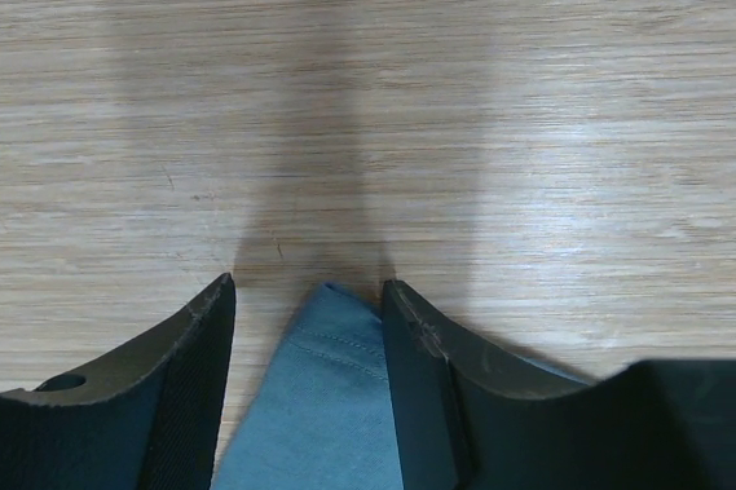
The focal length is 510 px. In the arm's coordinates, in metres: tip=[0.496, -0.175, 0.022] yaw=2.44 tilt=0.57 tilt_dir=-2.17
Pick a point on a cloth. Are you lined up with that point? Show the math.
Cloth: pixel (312, 460)
Going straight down, the gripper lands at: (312, 283)
Offset right in the picture ≈ 0.000 m
Offset up in the picture ≈ -0.068 m
Picture right, in the arm's axes = (cos(yaw), sin(yaw)) = (cos(2.44), sin(2.44)) = (-0.764, 0.645)
Picture up, in the arm's axes = (-sin(yaw), cos(yaw)) = (-0.645, -0.764)
Move = offset right × picture right + offset up × picture up = 0.000 × (-0.764, 0.645) + (-0.068) × (-0.645, -0.764) = (0.044, 0.052) m
Target = tip + move = (0.496, -0.175) + (0.044, 0.052) = (0.540, -0.123) m
Distance to move = √(0.044² + 0.052²) = 0.068 m
Lined up (within 0.02 m)? 0.068 ≥ 0.02, so no
